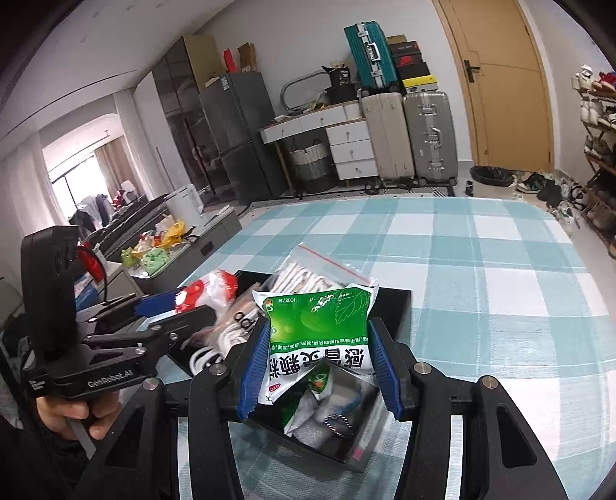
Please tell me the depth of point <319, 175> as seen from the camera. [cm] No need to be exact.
198 centimeters.
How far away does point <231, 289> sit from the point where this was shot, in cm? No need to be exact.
17 centimeters.
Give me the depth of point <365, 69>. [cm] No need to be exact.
126 centimeters.
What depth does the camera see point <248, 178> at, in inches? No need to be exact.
88 inches.
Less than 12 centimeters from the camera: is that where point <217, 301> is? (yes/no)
No.
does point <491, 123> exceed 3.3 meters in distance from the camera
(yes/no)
No.
